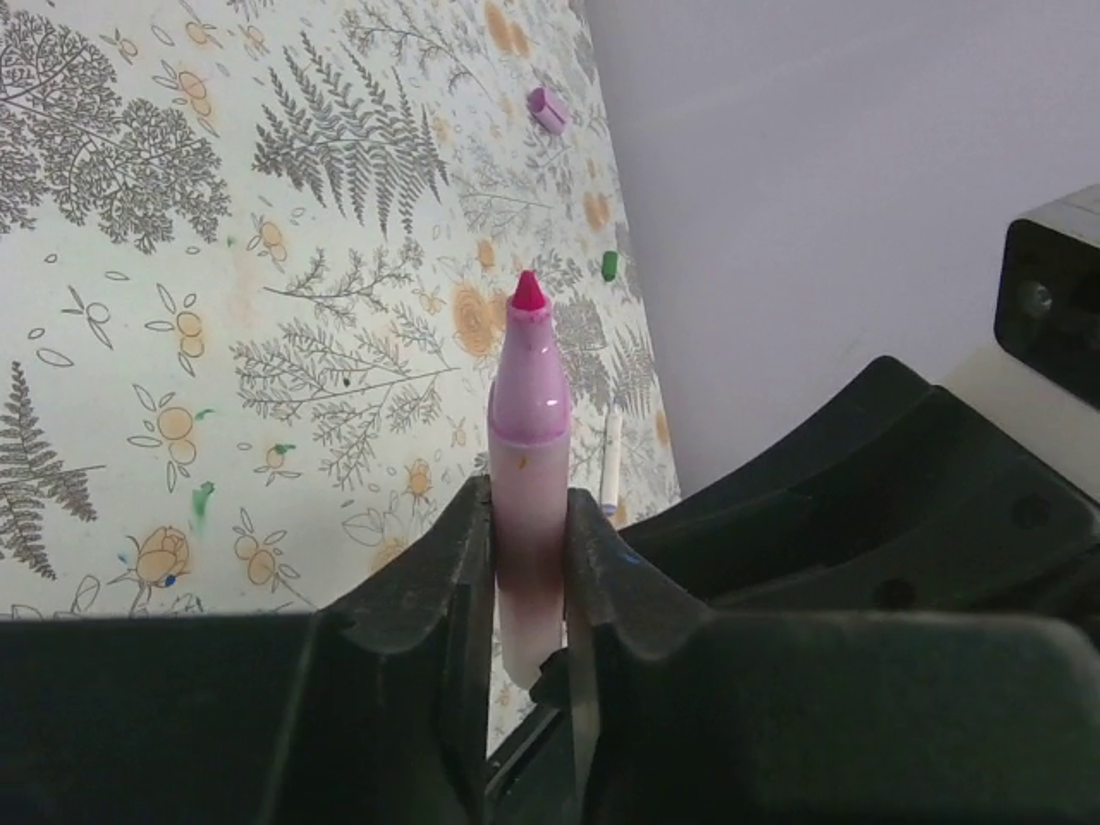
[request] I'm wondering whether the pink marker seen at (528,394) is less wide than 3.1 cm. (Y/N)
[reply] Y
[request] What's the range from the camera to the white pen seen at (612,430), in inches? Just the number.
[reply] 23.2
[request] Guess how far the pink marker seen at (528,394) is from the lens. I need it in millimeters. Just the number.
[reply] 108
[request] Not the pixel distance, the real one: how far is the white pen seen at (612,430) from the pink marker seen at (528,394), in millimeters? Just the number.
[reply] 487
